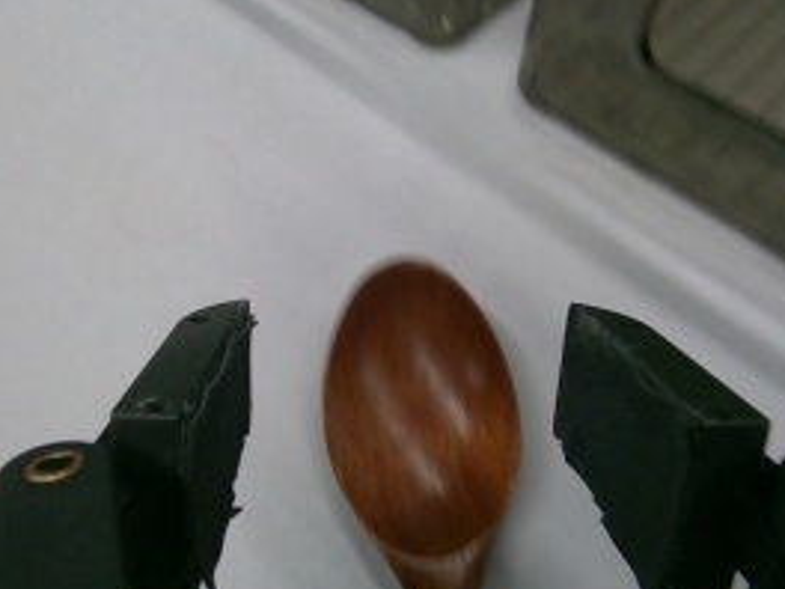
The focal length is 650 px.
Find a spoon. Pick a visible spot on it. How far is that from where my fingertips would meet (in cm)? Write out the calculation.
Where the fingertips would meet: pixel (392, 338), depth ≈ 11.2 cm
Spoon: pixel (423, 426), depth ≈ 13.1 cm
Ahead = object depth − fingertip depth = 13.1 − 11.2 = 1.9 cm
Right of the fingertips ≈ 0.8 cm
Down from the fingertips ≈ 1.9 cm
Distance = √(ahead² + right² + down²) = √(1.9² + 0.8² + 1.9²) = 2.8 cm
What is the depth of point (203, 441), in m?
0.072
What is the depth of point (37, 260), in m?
0.182
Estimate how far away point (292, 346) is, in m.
0.160
